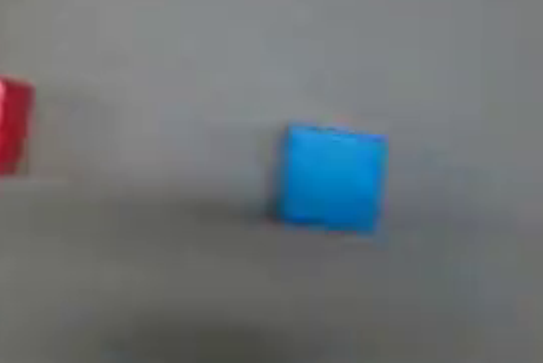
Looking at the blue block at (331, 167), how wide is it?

Close to 5.0 cm.

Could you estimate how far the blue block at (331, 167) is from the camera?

Roughly 39.0 cm from the viewpoint.

